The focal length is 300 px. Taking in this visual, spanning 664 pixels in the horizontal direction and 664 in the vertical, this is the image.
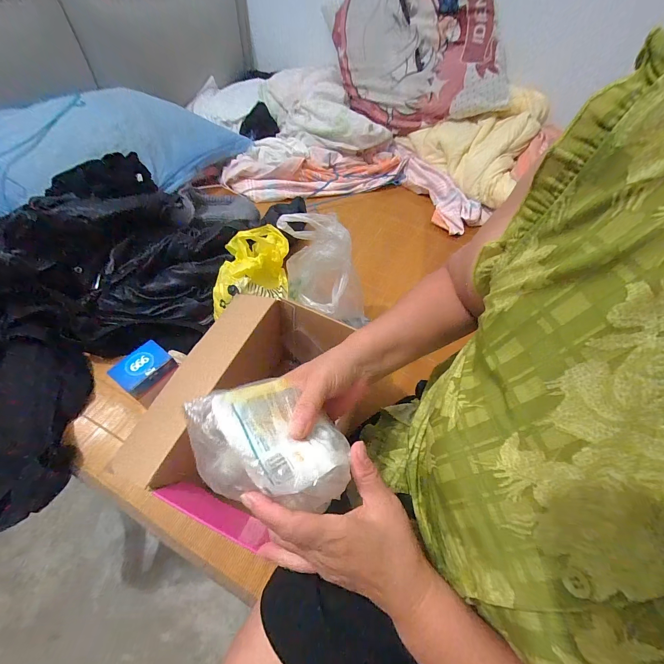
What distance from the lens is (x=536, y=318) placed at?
189mm

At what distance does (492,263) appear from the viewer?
230 mm

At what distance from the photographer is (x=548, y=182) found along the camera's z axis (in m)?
0.184

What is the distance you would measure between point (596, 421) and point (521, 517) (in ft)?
0.247

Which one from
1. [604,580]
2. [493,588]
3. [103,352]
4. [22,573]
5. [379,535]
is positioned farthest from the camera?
[22,573]

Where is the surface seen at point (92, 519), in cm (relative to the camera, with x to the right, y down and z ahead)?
(-64.2, 50.3, 80.6)

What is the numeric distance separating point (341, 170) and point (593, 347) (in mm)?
1024

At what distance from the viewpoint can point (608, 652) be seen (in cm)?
14.6

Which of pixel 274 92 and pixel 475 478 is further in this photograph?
pixel 274 92

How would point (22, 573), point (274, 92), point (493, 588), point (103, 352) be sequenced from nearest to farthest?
point (493, 588) < point (103, 352) < point (22, 573) < point (274, 92)

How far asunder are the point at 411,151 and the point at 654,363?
3.625 ft

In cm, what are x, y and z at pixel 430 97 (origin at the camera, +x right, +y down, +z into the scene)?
(31.4, -75.1, 96.1)

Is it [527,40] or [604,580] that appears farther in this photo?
[527,40]

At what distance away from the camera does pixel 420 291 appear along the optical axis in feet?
1.237

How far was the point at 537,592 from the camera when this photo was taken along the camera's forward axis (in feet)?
0.557

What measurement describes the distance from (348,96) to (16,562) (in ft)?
5.449

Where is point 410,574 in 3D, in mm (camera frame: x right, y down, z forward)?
(61, 188, 233)

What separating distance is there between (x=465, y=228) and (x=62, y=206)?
99.8 cm

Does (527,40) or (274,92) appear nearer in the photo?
(527,40)

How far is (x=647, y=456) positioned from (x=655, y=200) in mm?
123

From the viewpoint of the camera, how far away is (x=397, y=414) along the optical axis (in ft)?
1.413

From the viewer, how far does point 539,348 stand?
18.6 centimetres

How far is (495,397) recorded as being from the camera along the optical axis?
208mm
